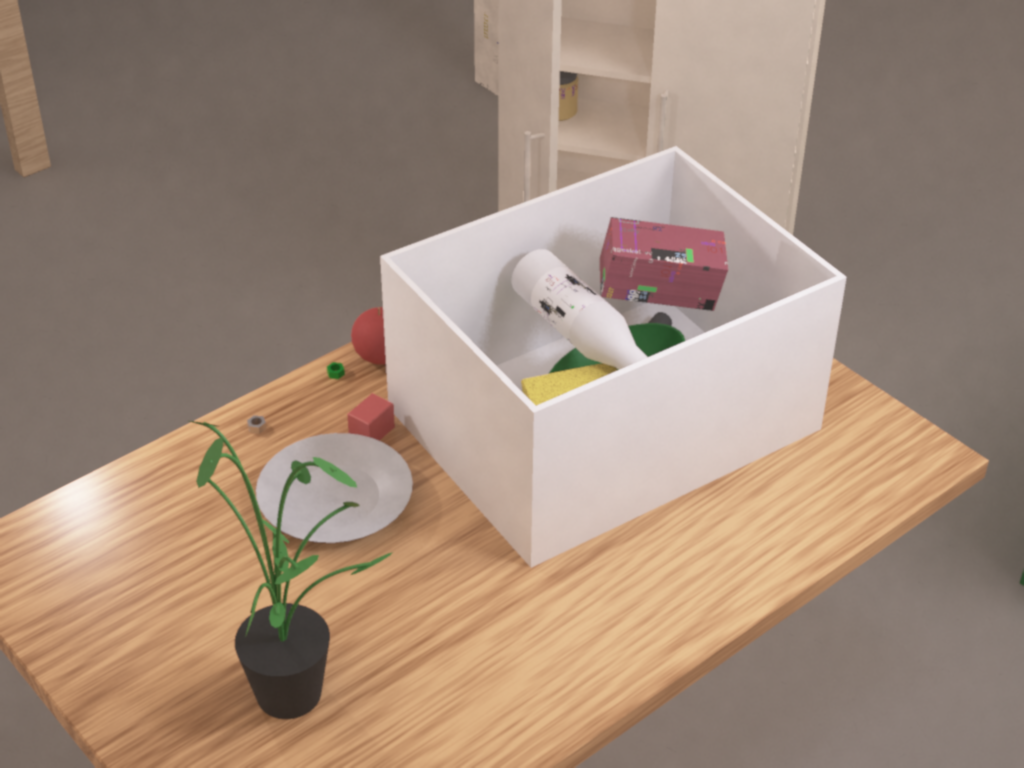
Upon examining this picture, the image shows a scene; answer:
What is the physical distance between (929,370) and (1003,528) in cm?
41.8

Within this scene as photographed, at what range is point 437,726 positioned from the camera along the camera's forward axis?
5.448 ft

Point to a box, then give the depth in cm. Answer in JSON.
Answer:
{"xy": [663, 264], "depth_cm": 185.9}

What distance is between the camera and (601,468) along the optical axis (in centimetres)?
178.8

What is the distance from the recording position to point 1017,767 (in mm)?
2571

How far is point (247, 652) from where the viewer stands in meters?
1.623

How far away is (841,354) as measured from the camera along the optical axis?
329.2cm

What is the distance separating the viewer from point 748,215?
1941 millimetres

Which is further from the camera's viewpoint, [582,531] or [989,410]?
[989,410]

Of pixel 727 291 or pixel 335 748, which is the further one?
pixel 727 291

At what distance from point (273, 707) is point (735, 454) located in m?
0.591

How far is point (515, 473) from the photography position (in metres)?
1.764

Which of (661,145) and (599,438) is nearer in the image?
(599,438)

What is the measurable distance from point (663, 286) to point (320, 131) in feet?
6.967

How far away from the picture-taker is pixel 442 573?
5.941ft

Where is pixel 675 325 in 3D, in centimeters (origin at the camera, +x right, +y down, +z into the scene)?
(20.1, -7.2, 212.0)

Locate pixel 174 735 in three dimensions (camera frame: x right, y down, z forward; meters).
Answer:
(-0.323, 0.336, 1.651)

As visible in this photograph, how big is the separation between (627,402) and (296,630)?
1.319ft

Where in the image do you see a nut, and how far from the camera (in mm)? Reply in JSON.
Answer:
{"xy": [335, 370], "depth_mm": 2056}
